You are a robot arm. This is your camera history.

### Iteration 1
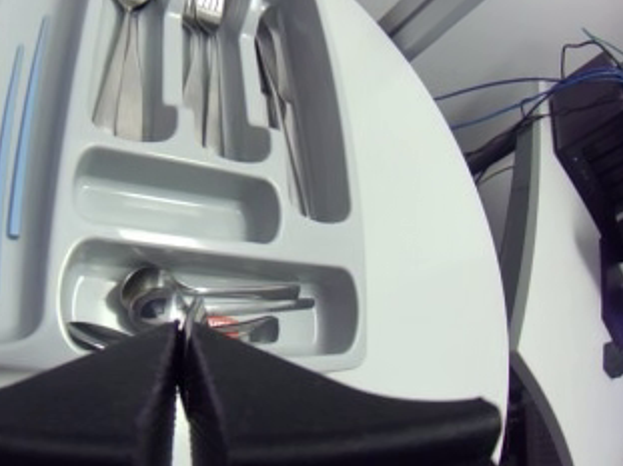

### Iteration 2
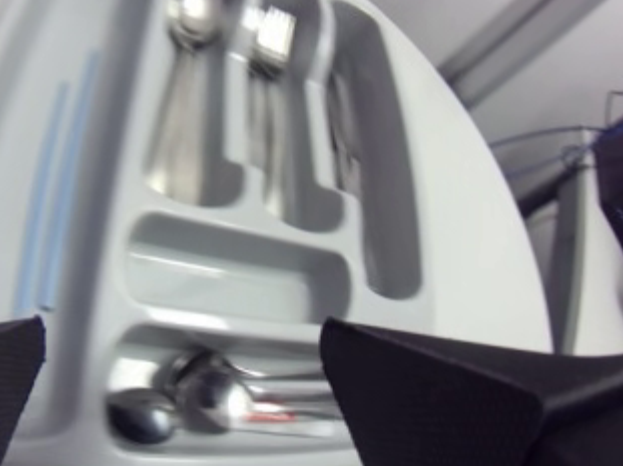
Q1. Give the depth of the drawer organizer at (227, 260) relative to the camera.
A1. 9.6 inches.

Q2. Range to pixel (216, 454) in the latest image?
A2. 7.5 inches.

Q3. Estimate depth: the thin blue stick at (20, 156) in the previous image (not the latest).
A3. 8.9 inches.

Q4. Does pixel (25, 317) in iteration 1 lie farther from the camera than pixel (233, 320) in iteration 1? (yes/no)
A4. No.

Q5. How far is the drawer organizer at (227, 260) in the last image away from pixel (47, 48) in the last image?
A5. 7.2 inches.

